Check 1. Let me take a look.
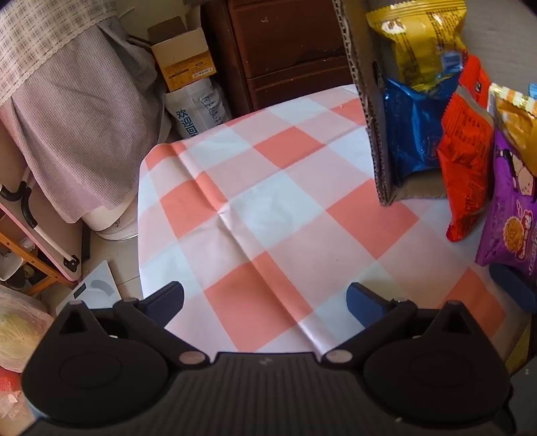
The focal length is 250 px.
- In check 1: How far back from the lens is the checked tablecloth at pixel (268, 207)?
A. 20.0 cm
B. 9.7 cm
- A. 20.0 cm
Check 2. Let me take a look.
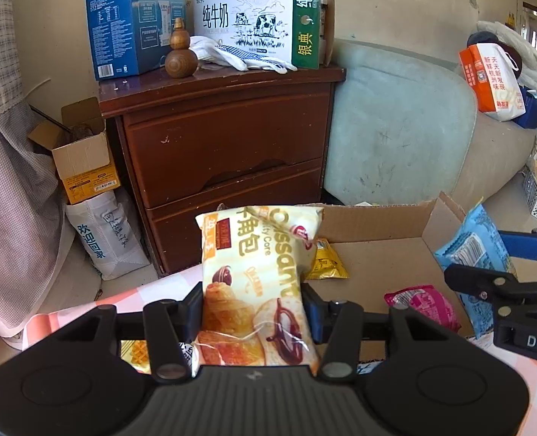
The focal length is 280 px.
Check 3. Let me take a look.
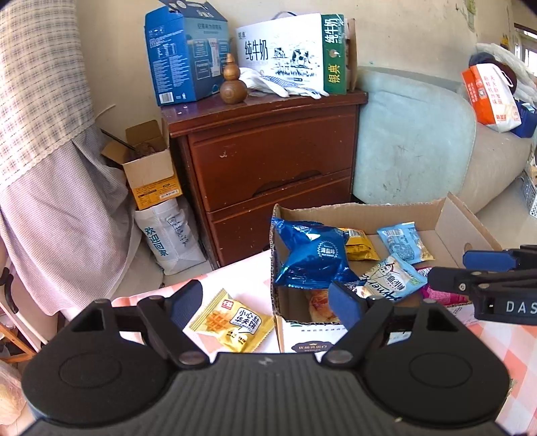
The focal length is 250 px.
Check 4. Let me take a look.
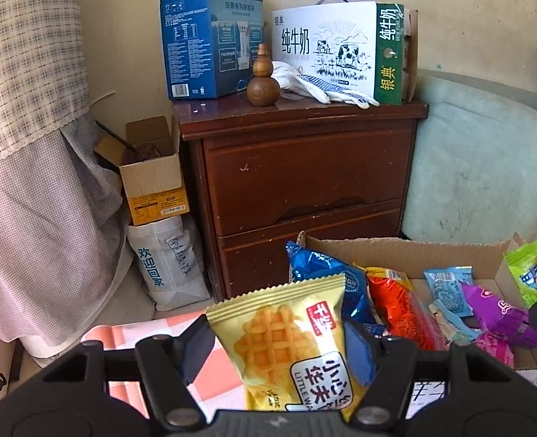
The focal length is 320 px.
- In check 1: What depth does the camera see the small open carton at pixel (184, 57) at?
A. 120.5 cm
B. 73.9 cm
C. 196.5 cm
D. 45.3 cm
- D. 45.3 cm
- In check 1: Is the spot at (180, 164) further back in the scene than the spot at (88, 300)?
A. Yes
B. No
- B. No
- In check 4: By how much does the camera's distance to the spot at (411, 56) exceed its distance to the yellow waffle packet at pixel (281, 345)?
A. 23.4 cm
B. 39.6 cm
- B. 39.6 cm
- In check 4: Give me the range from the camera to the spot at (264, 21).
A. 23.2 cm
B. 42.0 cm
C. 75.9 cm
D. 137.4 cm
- C. 75.9 cm
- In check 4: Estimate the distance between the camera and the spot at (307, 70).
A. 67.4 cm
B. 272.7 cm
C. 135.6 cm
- A. 67.4 cm
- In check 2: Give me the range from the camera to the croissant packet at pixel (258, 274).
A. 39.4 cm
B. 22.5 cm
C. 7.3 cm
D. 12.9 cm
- D. 12.9 cm
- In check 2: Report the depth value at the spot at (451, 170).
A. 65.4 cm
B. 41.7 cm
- B. 41.7 cm
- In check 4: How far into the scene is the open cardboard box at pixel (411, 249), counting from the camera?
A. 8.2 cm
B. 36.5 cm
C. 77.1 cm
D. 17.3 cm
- B. 36.5 cm
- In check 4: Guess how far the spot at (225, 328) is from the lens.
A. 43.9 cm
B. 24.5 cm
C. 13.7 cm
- C. 13.7 cm
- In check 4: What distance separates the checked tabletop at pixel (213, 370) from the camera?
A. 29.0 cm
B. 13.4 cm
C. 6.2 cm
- A. 29.0 cm
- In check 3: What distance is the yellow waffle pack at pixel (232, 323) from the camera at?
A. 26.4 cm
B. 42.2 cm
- A. 26.4 cm
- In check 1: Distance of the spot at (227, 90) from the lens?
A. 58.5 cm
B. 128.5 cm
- A. 58.5 cm
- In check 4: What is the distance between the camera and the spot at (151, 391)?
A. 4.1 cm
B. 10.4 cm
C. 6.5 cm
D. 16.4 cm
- C. 6.5 cm
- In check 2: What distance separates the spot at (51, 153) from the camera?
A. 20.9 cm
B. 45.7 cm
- B. 45.7 cm
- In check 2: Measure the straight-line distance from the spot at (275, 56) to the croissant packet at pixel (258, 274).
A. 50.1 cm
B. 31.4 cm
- A. 50.1 cm
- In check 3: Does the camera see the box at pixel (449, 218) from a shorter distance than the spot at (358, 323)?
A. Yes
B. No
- B. No
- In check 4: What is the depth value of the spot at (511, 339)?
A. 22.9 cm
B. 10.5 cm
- A. 22.9 cm
